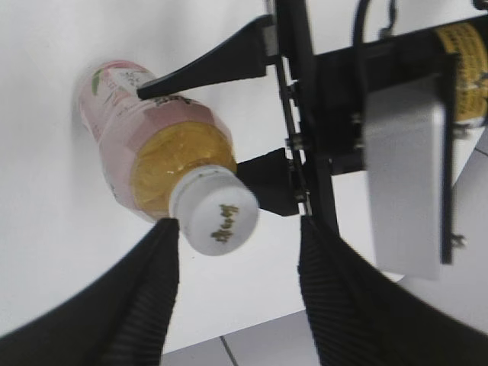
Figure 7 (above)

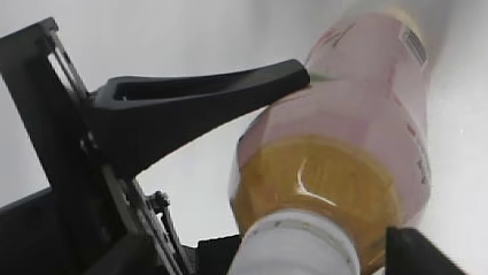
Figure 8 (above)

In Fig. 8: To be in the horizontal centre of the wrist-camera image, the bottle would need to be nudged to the left.
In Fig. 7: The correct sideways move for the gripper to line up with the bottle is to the left.
